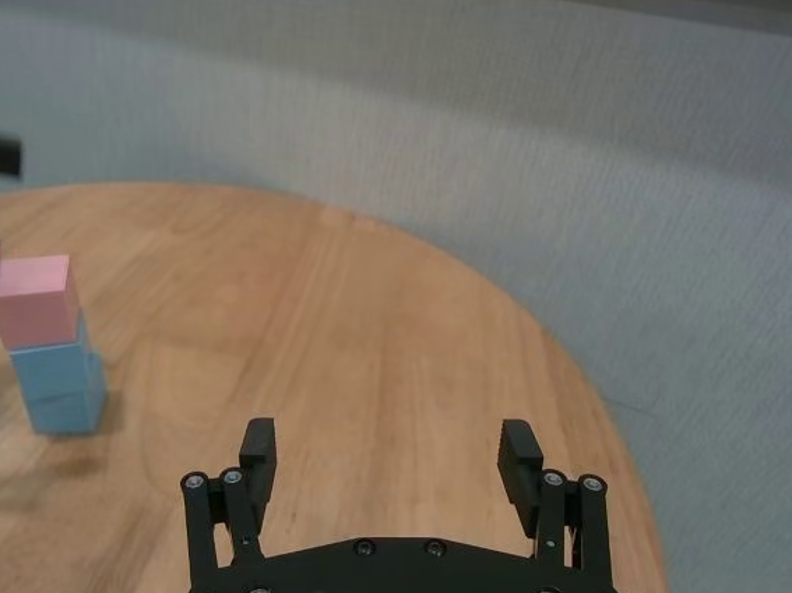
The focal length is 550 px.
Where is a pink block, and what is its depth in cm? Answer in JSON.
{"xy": [34, 299], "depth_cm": 23.7}
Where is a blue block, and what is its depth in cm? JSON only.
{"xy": [70, 412], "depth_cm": 27.8}
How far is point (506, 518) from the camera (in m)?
0.27
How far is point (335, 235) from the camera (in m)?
0.49
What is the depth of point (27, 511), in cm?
24.8
